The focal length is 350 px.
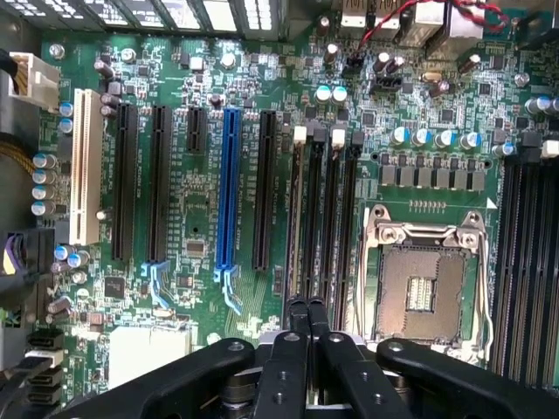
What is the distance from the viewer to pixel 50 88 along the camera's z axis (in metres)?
0.192

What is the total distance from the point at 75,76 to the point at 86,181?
0.213ft

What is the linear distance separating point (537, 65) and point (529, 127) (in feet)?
0.119

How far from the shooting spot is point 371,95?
0.200m

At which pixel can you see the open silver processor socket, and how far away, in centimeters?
(419, 289), 20.3 centimeters

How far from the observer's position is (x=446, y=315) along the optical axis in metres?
0.203

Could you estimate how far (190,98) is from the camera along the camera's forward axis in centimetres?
20.1

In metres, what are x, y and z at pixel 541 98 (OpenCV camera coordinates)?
(0.149, -0.065, 0.192)

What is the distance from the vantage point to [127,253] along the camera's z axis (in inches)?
7.88

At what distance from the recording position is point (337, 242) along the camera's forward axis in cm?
20.1

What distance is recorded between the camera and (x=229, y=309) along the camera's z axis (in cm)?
20.6

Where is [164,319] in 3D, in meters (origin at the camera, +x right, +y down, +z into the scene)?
(-0.069, 0.064, 0.207)

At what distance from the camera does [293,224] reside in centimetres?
20.1

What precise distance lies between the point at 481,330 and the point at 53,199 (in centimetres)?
26.8

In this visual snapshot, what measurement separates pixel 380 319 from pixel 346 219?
6.3 centimetres
